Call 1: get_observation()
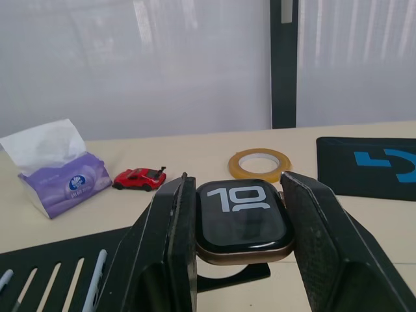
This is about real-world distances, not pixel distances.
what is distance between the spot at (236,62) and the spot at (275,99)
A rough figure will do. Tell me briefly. 16cm or so.
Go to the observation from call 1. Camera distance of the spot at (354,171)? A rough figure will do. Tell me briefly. About 44cm.
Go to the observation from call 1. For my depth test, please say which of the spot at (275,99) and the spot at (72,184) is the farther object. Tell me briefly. The spot at (275,99) sits farther back.
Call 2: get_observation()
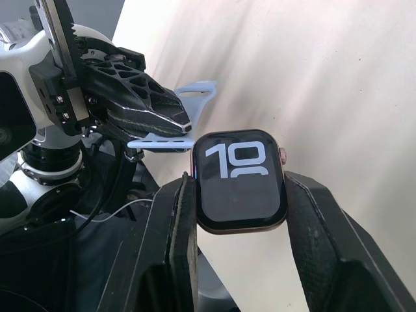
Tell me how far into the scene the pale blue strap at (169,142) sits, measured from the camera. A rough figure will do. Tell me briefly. The camera is 12cm from the pale blue strap at (169,142).
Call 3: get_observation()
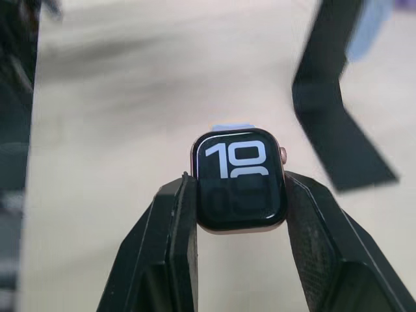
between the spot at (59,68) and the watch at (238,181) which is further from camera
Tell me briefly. It's the spot at (59,68).
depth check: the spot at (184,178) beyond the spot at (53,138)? no
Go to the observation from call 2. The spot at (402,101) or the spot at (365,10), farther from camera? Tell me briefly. The spot at (365,10) is the farther one.
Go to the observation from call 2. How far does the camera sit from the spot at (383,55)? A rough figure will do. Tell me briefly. Looks like 14cm.
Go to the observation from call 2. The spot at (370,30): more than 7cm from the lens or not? yes
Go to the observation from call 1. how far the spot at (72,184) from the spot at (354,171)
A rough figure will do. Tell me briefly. Best guess: 48cm.
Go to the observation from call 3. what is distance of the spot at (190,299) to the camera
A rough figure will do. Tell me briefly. Somewhere near 6cm.
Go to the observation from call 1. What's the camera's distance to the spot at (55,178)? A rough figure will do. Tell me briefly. Roughly 41cm from the viewpoint.
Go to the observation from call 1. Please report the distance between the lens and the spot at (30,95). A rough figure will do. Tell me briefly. It's about 85cm away.
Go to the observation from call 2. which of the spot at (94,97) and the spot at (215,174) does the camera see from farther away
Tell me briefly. My answer is the spot at (94,97).
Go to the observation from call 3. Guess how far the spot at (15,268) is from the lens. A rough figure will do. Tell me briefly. That's 16cm.
